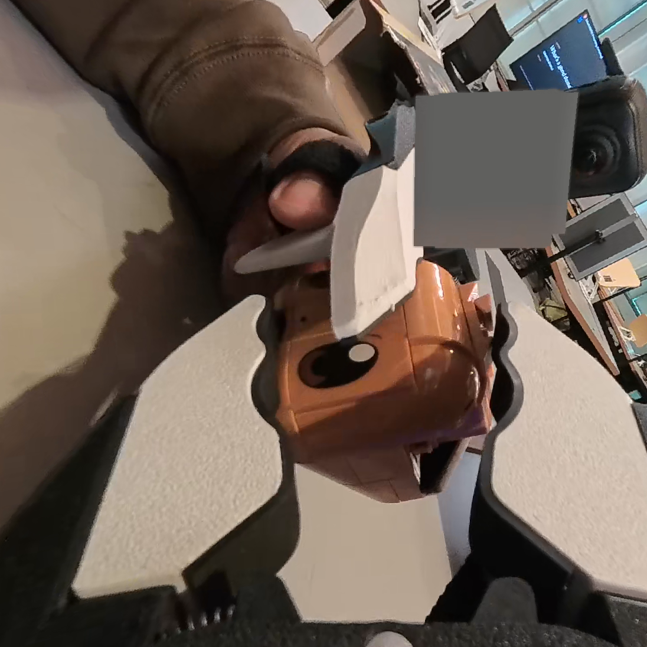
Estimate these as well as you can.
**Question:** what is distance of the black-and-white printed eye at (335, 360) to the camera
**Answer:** 0.122 m.

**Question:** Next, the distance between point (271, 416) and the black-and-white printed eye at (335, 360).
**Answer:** 0.023 m.

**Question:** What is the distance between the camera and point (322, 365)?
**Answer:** 0.123 m.

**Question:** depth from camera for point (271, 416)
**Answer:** 0.107 m.

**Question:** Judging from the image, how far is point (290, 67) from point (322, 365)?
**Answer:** 0.187 m.

